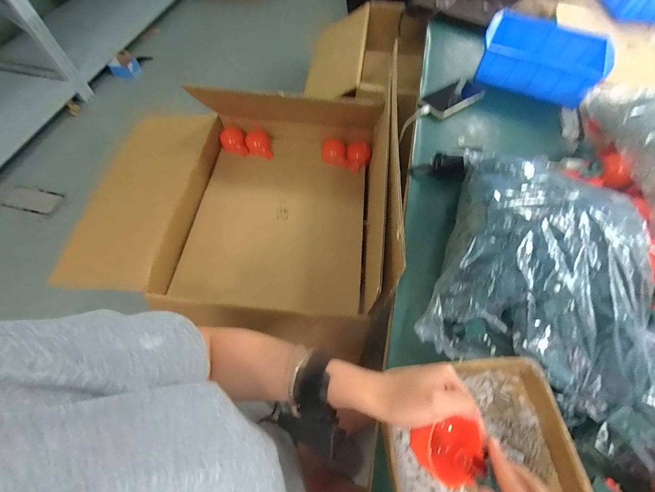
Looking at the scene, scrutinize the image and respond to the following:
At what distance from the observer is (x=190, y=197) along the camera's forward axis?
614 mm

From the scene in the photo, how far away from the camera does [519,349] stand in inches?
13.61

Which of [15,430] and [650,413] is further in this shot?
[650,413]

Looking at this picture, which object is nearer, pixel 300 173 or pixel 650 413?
pixel 650 413

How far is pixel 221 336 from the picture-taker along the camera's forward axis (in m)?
0.342

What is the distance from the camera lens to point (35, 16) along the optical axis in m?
1.459

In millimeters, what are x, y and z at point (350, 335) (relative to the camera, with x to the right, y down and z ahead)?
(39, 155, 515)

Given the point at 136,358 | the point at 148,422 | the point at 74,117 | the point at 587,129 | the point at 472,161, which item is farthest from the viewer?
the point at 74,117

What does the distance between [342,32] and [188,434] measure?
1.150 metres

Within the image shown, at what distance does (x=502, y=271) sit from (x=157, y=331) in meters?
0.375

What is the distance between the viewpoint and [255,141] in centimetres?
73.0

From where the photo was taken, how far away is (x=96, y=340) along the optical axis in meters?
0.202

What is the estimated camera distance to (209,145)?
70.5cm

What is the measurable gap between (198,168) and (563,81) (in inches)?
31.70

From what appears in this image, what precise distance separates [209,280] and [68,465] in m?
0.507

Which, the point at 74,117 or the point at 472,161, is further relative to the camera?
the point at 74,117

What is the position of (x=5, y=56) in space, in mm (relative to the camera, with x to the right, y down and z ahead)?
(-1603, -940, 1479)

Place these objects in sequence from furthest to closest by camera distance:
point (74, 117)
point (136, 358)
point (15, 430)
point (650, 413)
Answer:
1. point (74, 117)
2. point (650, 413)
3. point (136, 358)
4. point (15, 430)

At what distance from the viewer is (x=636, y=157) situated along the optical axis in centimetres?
49.8

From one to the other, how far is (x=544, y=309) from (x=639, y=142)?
1.271 feet

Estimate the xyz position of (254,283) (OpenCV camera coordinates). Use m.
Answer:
(-0.161, 0.084, 0.658)

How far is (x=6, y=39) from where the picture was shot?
1.462m

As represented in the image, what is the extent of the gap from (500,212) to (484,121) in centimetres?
35.4
